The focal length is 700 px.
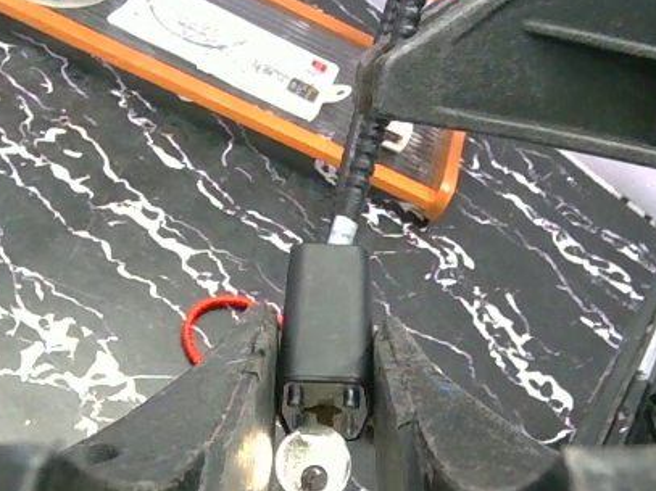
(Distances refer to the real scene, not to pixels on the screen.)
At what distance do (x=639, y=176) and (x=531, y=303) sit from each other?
0.851 feet

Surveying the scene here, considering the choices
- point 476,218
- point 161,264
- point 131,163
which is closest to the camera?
point 161,264

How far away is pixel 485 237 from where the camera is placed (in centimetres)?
57.4

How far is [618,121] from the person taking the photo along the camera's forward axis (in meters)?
0.16

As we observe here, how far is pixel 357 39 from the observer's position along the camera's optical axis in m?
0.65

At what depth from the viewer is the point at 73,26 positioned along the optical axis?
1.684 feet

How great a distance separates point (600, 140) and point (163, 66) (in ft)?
1.40

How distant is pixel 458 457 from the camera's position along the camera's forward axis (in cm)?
7.4

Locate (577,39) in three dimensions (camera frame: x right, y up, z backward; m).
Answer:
(0.053, 0.044, -0.147)

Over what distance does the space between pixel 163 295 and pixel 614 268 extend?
402 mm

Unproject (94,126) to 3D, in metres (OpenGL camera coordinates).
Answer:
(-0.164, 0.084, -0.492)

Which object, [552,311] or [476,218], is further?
[476,218]

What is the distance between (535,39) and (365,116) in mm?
40

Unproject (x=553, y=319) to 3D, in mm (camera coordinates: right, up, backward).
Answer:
(178, -58, -545)

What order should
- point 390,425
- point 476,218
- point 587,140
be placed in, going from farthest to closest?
point 476,218 > point 587,140 > point 390,425

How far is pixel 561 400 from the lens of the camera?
1.631 ft

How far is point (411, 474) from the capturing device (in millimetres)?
80

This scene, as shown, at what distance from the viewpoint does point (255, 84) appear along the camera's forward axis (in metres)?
0.55

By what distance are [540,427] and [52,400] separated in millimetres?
312

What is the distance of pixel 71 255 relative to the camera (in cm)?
42.2

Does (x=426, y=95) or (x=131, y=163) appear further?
(x=131, y=163)

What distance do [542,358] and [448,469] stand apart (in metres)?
0.47
